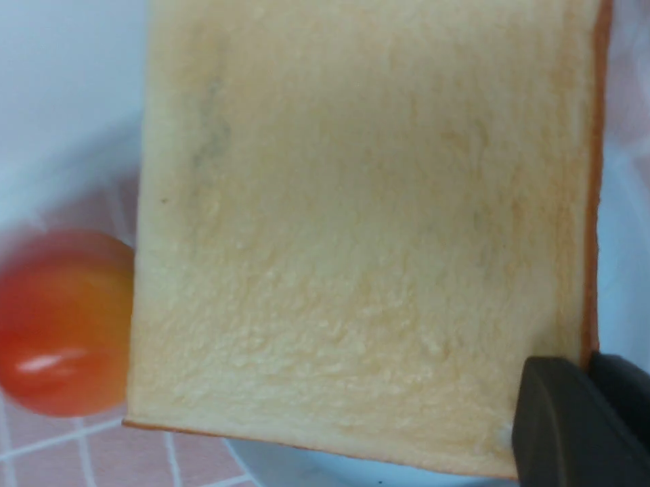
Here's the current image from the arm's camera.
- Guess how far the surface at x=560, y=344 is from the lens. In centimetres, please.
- The surface at x=560, y=344 sits about 11.6 centimetres away.
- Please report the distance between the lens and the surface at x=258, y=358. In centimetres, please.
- Looks like 13.5 centimetres.
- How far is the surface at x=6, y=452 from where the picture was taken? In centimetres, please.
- It's about 34.0 centimetres away.
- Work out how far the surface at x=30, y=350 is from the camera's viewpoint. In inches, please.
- 9.9 inches or so.
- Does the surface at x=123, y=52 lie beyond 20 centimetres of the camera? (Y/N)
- Y
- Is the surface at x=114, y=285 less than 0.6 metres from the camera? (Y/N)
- Y
